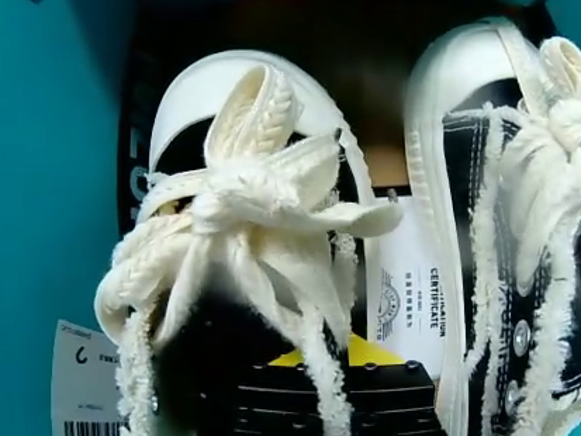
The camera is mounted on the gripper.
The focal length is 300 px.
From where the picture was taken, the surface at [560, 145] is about 6.4 cm away.
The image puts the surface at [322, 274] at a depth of 8.6 cm.
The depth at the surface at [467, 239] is 9.5 cm.
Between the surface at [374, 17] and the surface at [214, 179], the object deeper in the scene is the surface at [374, 17].
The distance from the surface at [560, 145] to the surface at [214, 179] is 10.7 cm.
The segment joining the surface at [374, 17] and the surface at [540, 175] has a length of 13.9 cm.
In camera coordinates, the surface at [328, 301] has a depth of 8.6 cm.
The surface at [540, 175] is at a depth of 6.4 cm.
